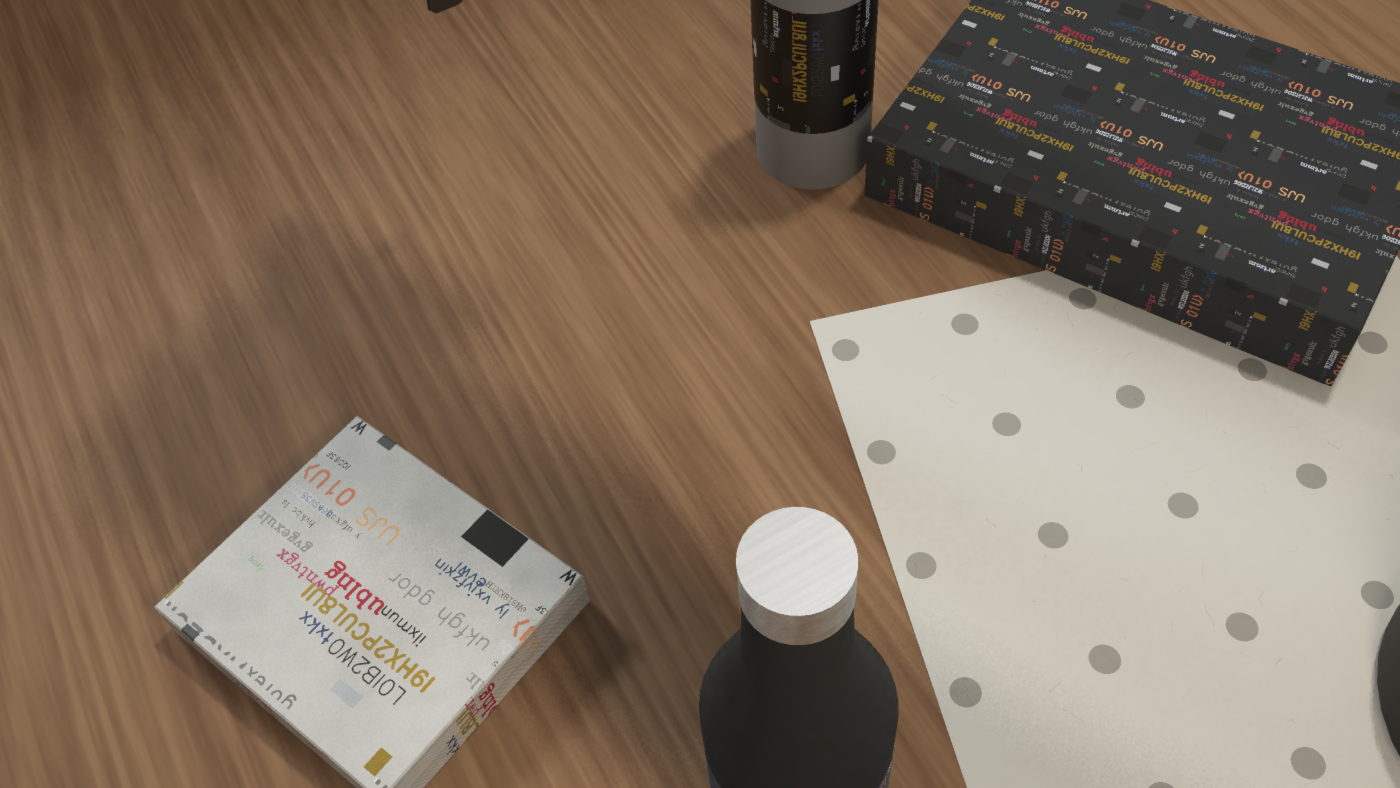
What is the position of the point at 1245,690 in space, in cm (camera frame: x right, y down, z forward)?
(21.7, 11.8, 55.5)

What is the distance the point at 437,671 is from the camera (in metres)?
0.56

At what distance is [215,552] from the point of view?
1.946 feet

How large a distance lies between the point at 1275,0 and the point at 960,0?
6.84 inches

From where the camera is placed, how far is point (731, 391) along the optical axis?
653 millimetres

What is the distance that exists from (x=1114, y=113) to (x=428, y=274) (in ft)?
1.14

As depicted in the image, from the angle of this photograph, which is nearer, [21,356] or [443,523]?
[443,523]

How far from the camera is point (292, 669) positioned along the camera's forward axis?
1.839 feet

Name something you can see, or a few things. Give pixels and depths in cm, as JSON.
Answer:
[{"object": "bottle", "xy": [798, 667], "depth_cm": 36.1}]

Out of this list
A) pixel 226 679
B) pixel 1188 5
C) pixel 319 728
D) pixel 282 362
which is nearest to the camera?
pixel 319 728

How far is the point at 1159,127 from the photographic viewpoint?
2.200 feet

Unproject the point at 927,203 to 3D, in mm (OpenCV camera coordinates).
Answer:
(113, -94, 691)

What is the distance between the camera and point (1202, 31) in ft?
2.31

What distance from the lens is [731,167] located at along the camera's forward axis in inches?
28.89

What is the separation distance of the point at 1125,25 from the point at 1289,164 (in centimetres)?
11.6

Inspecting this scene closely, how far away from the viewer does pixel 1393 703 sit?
0.53 m

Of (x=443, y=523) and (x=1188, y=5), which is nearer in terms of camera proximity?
(x=443, y=523)

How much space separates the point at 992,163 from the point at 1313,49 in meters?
0.23
